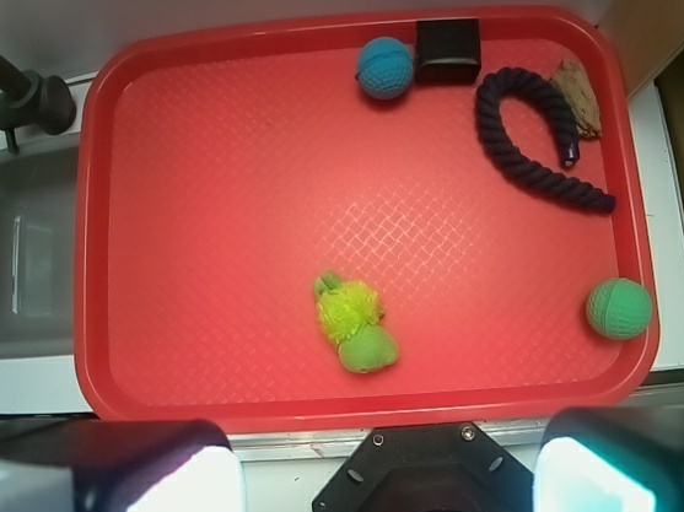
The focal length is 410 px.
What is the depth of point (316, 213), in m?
0.302
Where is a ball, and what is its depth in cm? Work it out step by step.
Pixel: (386, 68)
Opposite edges: (384, 37), (384, 100)
Size in pixels = 100 − 37 = 63 px
Real size ≈ 4.5 cm
Depth = focal length × real size ÷ size in pixels = 410 × 4.5 ÷ 63 = 29.3 cm
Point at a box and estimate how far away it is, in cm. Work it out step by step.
Pixel: (446, 53)
Opposite edges: (415, 51), (480, 51)
Size in pixels = 480 − 415 = 65 px
Real size ≈ 4.9 cm
Depth = focal length × real size ÷ size in pixels = 410 × 4.9 ÷ 65 = 30.9 cm
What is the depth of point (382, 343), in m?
0.271
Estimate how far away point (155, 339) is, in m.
0.298
